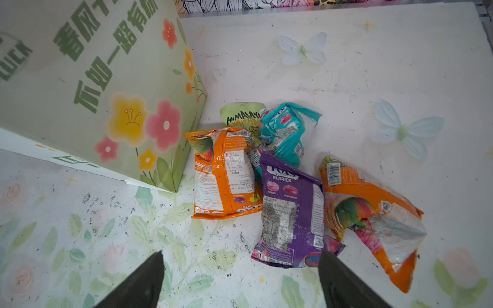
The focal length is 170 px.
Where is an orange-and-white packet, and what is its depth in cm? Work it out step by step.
Position in the image: (228, 191)
Edges: (219, 128), (228, 218)
Span in pixels = √((228 − 219)² + (218 − 128)²) = 90 px
True span ≈ 13.4 cm
Distance = focal length × true span ÷ span in pixels = 170 × 13.4 ÷ 90 = 25.3 cm
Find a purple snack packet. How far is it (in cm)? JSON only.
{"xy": [290, 245], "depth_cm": 21.0}
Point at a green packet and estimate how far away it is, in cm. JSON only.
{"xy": [240, 114], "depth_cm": 31.7}
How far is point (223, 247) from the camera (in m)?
0.279
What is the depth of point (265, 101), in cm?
34.9
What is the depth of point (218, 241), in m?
0.283
